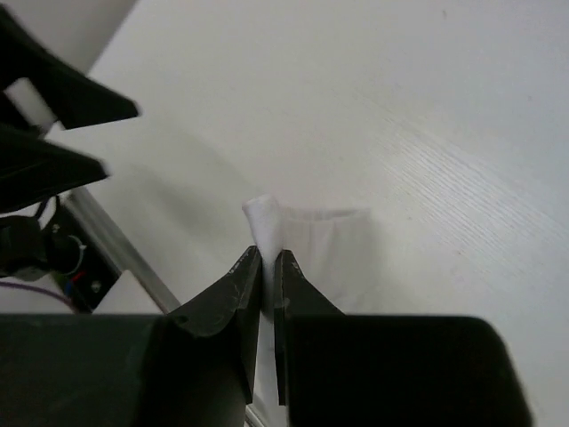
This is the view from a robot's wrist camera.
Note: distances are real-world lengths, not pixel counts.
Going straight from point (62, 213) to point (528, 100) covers 28.4 inches.
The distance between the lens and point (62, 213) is 24.1 inches.
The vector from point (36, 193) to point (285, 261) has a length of 9.0 inches.
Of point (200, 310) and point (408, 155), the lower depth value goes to point (200, 310).
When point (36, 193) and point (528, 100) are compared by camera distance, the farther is point (528, 100).
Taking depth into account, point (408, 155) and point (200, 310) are 16.0 inches apart.
